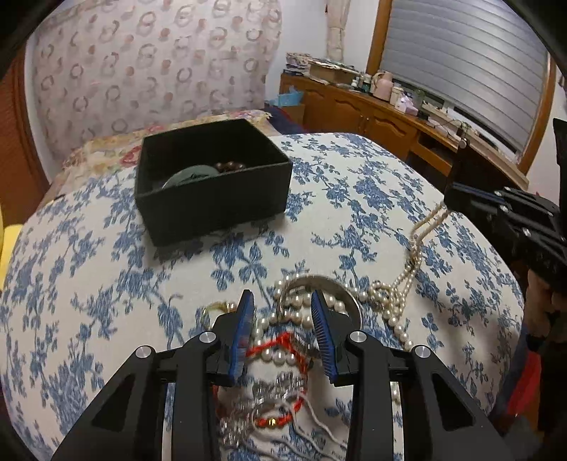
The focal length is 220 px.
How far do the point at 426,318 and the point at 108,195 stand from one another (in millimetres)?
372

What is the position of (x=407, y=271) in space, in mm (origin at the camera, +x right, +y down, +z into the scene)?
(118, 28, 183)

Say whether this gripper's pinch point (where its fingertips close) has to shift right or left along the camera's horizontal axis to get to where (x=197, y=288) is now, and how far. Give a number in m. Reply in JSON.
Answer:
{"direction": "left", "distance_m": 0.063}

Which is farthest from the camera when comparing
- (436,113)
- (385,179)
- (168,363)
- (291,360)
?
(436,113)

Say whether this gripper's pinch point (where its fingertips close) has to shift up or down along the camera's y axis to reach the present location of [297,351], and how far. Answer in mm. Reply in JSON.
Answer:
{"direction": "down", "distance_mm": 34}

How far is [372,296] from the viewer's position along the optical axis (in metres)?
0.161

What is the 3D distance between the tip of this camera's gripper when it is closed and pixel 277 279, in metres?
0.034

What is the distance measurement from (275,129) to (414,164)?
872mm

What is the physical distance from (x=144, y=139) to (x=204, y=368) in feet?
0.784

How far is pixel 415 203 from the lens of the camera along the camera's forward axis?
266 mm

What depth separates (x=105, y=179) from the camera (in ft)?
0.739

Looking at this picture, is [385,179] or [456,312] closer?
[456,312]

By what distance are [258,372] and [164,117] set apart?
2118mm

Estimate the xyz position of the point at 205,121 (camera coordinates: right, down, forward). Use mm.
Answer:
(-466, -723, 1108)

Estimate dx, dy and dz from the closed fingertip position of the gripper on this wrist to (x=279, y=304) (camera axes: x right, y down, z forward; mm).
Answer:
(-2, 7, 11)

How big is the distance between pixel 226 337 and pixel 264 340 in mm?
55

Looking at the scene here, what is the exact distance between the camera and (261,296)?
0.504ft

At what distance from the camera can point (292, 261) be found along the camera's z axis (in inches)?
6.97

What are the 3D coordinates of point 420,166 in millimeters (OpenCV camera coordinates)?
(849, -466, 1095)

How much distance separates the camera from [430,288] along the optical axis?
172 mm

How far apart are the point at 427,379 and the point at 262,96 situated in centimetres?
232.6

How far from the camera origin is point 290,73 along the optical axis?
1.685 meters

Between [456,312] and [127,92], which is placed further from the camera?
[127,92]

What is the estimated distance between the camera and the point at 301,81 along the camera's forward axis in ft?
5.178

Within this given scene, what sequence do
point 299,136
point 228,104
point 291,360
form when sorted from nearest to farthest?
point 291,360
point 299,136
point 228,104

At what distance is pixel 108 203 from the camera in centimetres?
19.7

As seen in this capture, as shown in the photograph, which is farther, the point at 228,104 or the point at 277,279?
the point at 228,104
